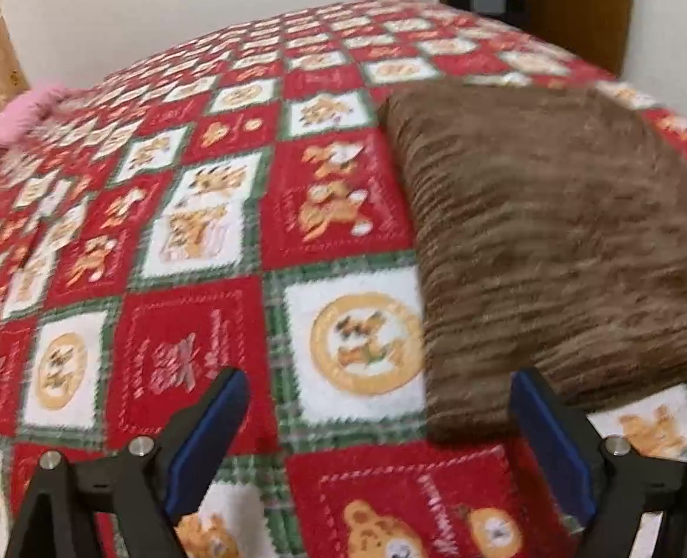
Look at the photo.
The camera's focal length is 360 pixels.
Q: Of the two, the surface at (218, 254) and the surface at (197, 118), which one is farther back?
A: surface at (197, 118)
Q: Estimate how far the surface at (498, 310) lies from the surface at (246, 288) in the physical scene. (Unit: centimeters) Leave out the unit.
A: 12.7
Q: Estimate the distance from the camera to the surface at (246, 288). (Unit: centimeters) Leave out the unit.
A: 19.0
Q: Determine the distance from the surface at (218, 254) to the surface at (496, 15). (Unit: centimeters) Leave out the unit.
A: 445.7
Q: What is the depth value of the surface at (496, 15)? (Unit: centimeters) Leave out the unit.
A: 302.5
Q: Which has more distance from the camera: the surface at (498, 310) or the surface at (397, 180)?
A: surface at (397, 180)
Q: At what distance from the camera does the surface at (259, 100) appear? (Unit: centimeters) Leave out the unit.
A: 37.4
